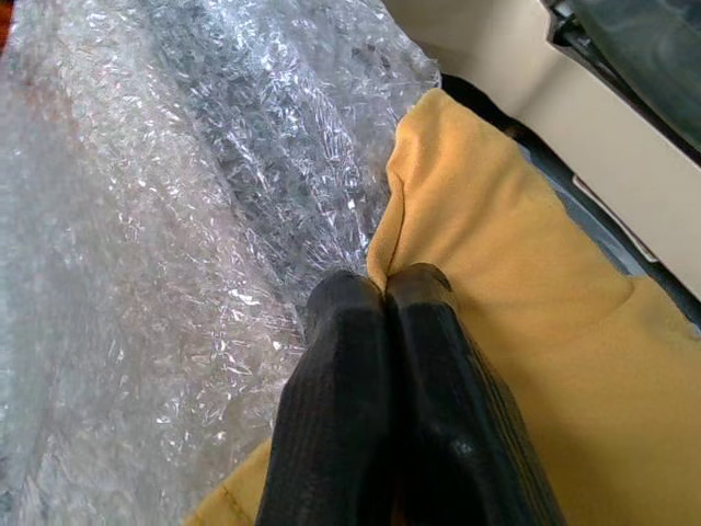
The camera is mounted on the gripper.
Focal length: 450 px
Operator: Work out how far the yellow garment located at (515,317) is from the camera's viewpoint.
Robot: I'd estimate 10.0 cm.
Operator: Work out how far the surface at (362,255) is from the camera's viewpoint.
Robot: I'd estimate 11.0 cm.
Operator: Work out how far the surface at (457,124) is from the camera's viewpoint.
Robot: I'd estimate 11.5 cm.
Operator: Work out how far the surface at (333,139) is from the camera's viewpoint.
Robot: I'd estimate 11.6 cm.
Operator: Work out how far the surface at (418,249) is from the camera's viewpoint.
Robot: I'd estimate 10.4 cm.
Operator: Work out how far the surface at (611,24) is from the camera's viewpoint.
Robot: I'd estimate 35.5 cm.
